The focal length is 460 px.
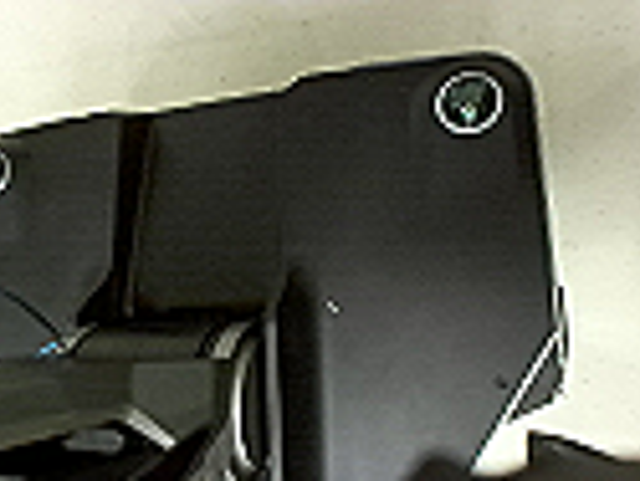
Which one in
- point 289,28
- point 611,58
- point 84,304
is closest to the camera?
point 84,304

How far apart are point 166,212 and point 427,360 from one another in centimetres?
32.1

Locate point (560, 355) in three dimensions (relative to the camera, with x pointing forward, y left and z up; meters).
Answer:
(0.371, -0.190, -0.092)

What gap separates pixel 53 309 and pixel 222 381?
0.907 feet

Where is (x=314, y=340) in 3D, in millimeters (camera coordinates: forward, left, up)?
(402, 5, -87)

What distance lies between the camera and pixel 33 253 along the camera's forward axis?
516mm

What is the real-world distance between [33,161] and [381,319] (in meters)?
0.446

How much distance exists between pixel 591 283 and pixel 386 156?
37.3 cm

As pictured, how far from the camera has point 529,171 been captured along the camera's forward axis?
385mm

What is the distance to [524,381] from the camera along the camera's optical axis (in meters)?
0.364

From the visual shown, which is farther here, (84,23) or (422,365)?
(84,23)

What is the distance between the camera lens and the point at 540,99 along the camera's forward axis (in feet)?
2.076

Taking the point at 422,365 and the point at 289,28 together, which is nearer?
the point at 422,365

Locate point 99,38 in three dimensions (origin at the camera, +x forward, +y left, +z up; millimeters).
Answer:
(842, 409, 376)

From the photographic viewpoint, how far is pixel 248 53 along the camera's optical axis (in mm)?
769

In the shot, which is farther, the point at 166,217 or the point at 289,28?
the point at 289,28

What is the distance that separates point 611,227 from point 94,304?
626 millimetres

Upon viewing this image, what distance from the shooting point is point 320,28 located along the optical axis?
29.19 inches

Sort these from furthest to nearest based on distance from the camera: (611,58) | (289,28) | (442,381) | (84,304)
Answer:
(289,28)
(611,58)
(84,304)
(442,381)

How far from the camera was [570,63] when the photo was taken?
627 mm

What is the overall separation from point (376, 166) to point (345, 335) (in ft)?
0.498

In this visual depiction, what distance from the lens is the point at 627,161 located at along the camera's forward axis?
601 millimetres

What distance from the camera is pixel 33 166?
53.4cm
